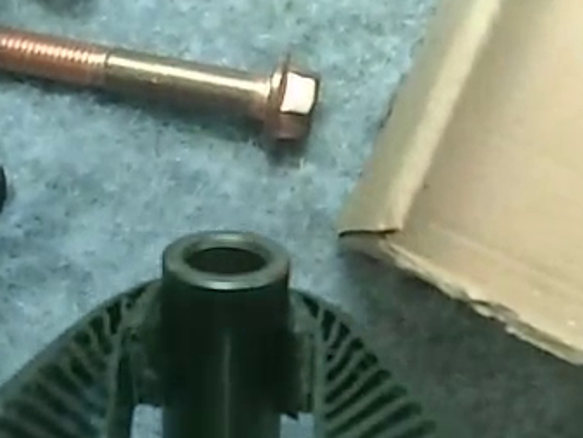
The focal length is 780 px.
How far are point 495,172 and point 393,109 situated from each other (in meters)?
0.027

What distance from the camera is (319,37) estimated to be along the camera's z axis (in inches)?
6.87

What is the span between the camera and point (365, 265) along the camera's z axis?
17.2 centimetres

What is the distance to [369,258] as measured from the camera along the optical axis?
0.564 feet

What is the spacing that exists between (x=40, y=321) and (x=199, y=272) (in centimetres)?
7.5

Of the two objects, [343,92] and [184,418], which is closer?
[184,418]

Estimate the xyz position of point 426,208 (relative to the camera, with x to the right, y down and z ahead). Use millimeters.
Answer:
(29, -2, 172)

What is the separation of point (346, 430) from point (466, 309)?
0.286 feet

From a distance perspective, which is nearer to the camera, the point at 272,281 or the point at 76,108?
the point at 272,281

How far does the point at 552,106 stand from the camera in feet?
0.575

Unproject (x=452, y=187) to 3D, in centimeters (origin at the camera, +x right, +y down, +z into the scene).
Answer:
(3.5, -0.7, 17.3)

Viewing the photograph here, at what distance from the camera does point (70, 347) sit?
104 millimetres

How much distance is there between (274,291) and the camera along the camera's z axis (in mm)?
107

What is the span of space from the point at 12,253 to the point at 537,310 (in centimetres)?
11.4

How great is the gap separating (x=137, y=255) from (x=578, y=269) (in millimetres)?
96

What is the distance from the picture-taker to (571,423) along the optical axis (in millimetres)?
174

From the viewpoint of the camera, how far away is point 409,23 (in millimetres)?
176

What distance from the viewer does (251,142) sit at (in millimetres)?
172

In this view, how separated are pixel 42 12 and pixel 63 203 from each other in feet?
0.142

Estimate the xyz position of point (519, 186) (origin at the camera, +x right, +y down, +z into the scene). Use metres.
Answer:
(0.050, -0.007, 0.174)
